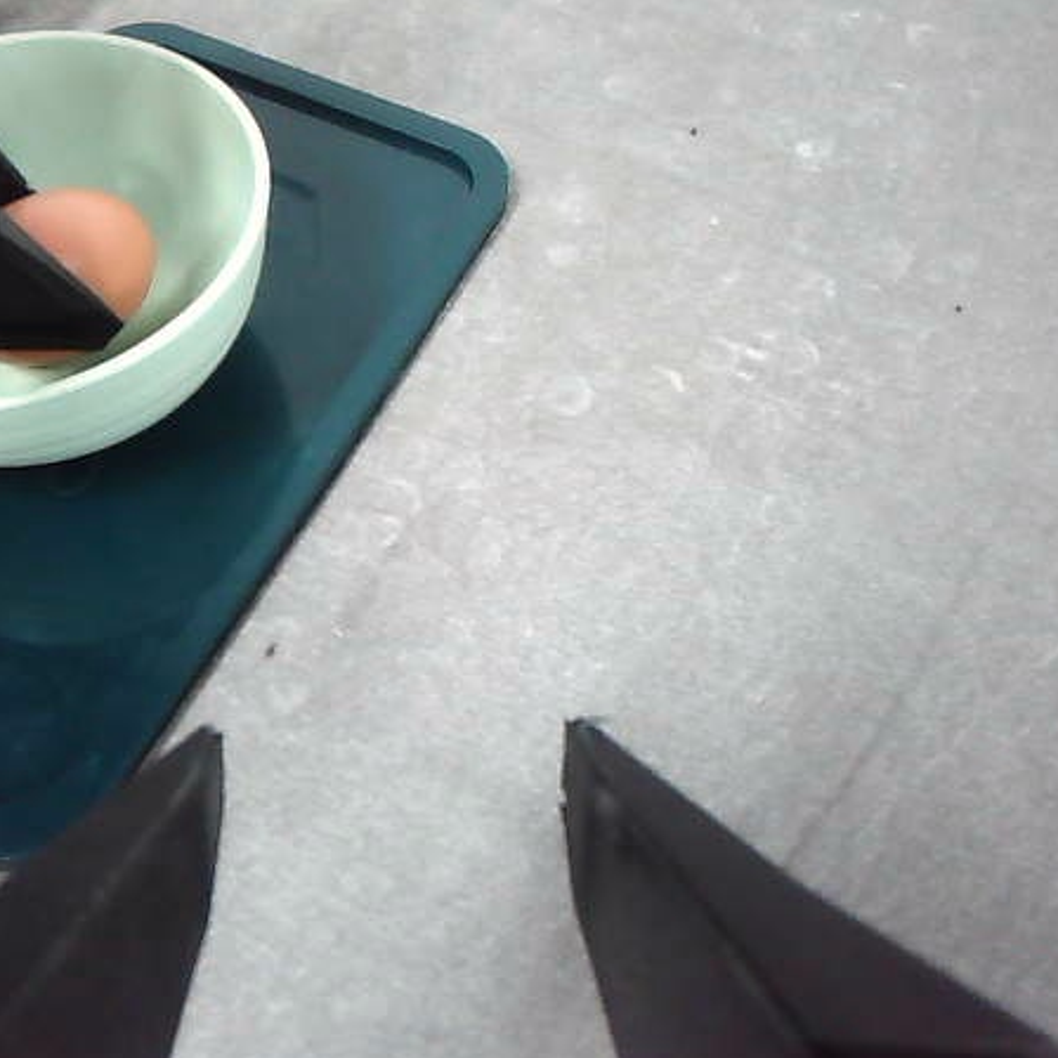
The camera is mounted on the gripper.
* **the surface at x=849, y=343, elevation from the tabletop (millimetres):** 0
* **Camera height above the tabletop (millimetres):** 252
